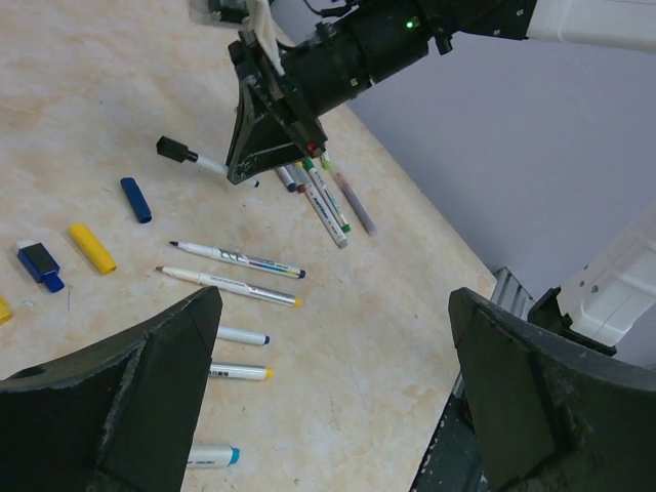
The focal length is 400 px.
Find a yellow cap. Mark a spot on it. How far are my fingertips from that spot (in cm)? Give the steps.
Where the fingertips would meet: pixel (335, 298), depth: about 14.9 cm
Yellow cap: pixel (83, 236), depth: about 28.6 cm
Forward = object depth - fingertip depth = 28.6 - 14.9 = 13.7 cm
Right of the fingertips: about -18.1 cm
Down from the fingertips: about -2.7 cm
Straight-line distance = sqrt(forward^2 + right^2 + down^2) = sqrt(13.7^2 + (-18.1)^2 + (-2.7)^2) = 22.9 cm
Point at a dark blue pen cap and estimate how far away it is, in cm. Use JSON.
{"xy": [135, 197], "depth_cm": 33.3}
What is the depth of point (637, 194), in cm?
63.0
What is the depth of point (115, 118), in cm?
38.1
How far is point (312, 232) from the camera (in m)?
0.47
